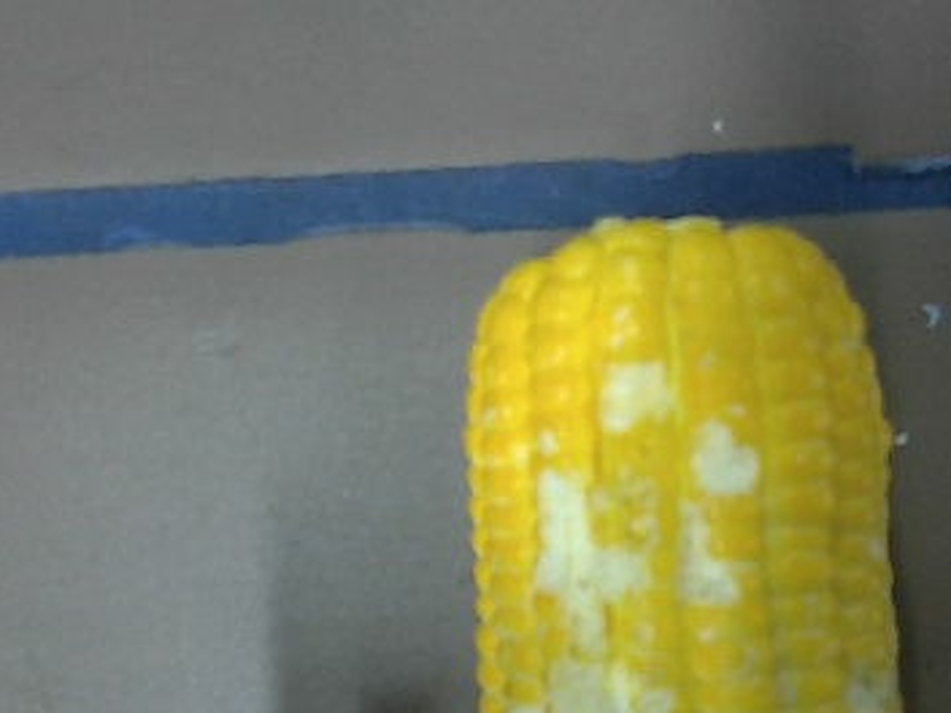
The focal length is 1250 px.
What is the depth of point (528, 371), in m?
0.14
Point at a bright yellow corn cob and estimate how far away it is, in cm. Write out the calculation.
Location: (679, 441)
Edges: (480, 646), (893, 620)
Span in the image = sqrt((893 - 480)^2 + (646 - 620)^2) = 414 px
Real span ≈ 4.8 cm
Depth = focal length * real span / span in the image = 1250 * 4.8 / 414 = 14.5 cm
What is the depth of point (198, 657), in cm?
18.4
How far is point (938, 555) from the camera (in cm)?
17.9
